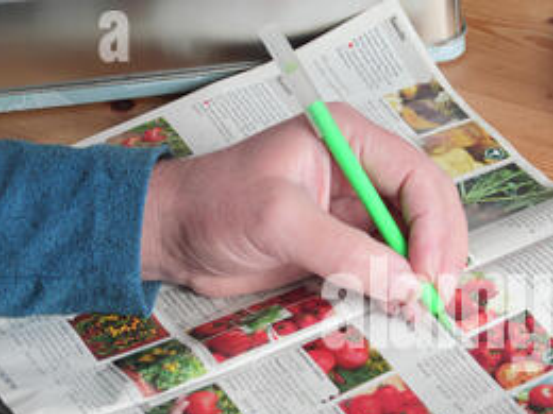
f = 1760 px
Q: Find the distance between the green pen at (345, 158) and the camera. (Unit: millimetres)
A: Roughly 579 millimetres.
